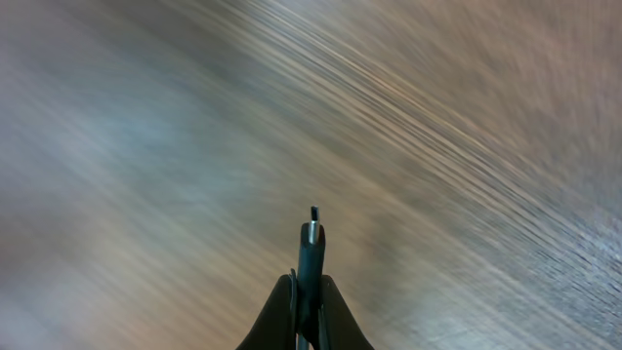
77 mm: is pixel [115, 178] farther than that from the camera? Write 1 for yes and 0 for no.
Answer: 1
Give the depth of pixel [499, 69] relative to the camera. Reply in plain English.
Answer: Close to 91 mm.
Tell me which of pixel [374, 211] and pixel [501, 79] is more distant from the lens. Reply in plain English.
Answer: Pixel [374, 211] is the more distant one.
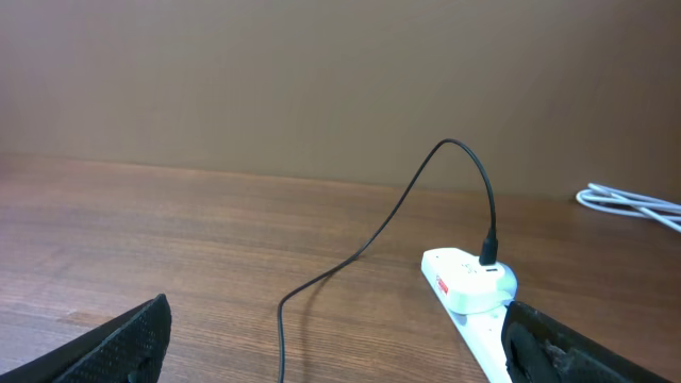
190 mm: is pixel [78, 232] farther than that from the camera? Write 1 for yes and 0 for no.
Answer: 1
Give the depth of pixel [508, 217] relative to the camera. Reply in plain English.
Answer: Close to 528 mm.
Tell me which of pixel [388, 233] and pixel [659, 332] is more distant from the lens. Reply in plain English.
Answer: Pixel [388, 233] is the more distant one.
